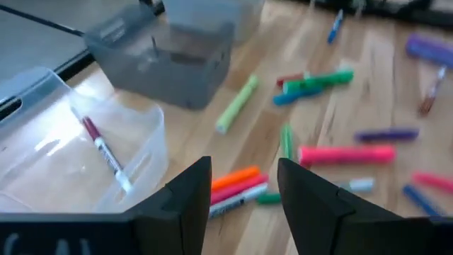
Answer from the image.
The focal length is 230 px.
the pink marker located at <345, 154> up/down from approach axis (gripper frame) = down by 0.07m
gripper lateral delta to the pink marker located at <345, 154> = right by 0.13m
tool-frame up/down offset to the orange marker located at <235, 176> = down by 0.08m
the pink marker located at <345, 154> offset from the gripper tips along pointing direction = 0.15m
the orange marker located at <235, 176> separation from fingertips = 0.16m
